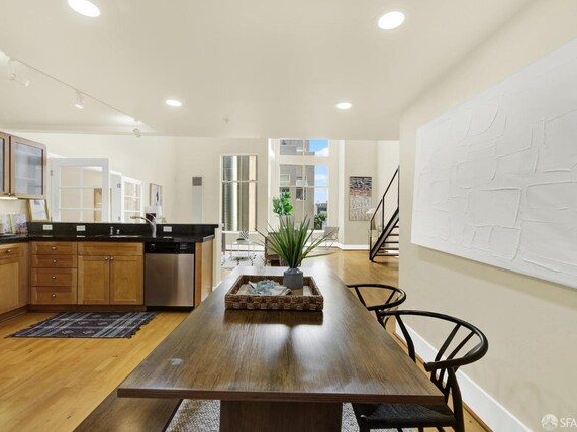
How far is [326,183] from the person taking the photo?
35.8 ft

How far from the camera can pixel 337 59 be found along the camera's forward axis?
6.88ft

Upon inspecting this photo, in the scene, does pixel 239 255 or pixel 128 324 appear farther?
pixel 239 255

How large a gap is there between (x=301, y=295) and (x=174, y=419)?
1206mm

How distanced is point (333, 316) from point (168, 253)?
292cm

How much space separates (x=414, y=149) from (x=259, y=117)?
68.8 inches

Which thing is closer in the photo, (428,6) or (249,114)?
(428,6)

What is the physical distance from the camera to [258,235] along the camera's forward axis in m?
9.59

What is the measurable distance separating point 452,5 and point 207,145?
355 inches

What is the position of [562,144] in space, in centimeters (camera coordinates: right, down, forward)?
(119, -31, 128)

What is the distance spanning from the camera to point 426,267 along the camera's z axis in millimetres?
2586

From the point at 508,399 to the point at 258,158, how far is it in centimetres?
885

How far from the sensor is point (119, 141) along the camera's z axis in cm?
624

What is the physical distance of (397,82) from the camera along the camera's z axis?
2442 mm

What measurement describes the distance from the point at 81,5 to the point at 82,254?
2.98 metres

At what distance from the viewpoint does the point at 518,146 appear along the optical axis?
151 cm

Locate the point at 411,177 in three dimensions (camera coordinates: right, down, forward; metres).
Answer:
(1.23, -0.39, 2.94)

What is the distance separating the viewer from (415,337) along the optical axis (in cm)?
276

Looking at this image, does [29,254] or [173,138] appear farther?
[173,138]

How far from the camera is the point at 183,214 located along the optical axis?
32.0 feet

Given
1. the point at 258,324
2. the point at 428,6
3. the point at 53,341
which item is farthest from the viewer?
the point at 53,341

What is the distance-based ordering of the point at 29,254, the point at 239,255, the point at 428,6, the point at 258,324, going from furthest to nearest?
1. the point at 239,255
2. the point at 29,254
3. the point at 428,6
4. the point at 258,324

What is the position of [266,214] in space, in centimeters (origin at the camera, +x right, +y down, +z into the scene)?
(-74, -5, 975)
